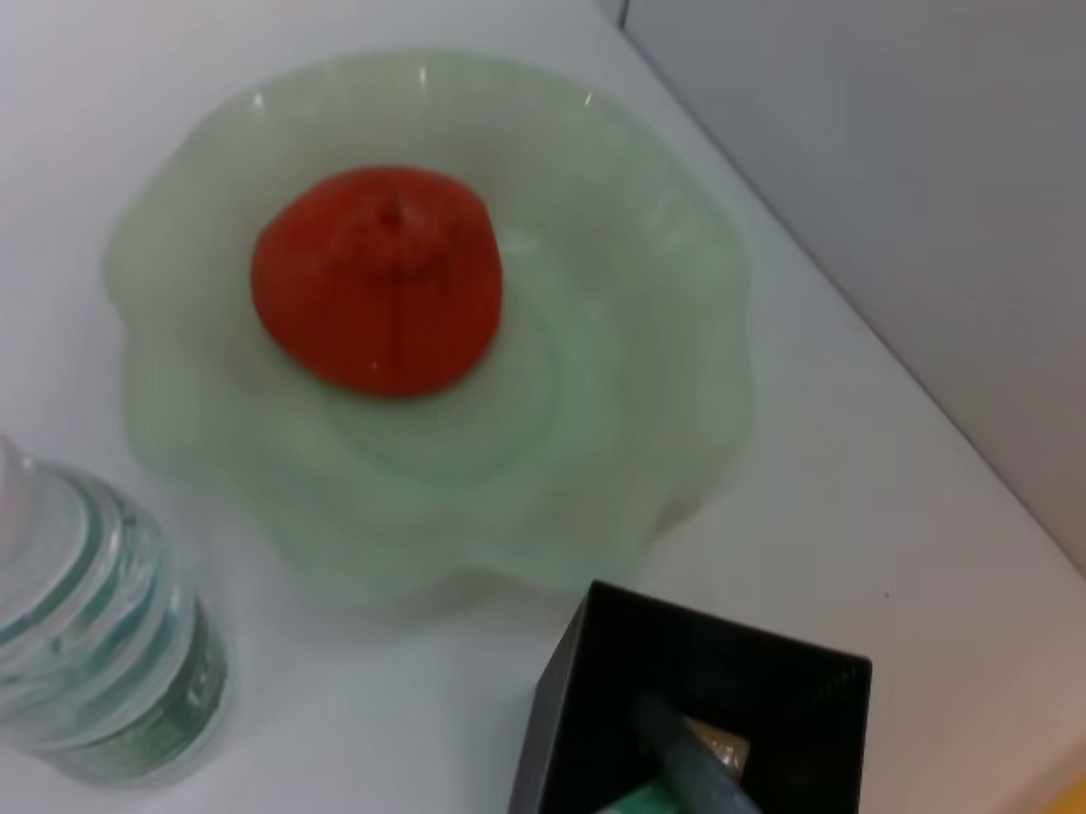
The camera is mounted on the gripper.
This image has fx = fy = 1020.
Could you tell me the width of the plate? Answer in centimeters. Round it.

22

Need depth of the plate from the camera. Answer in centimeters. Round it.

40

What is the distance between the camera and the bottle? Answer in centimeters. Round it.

22

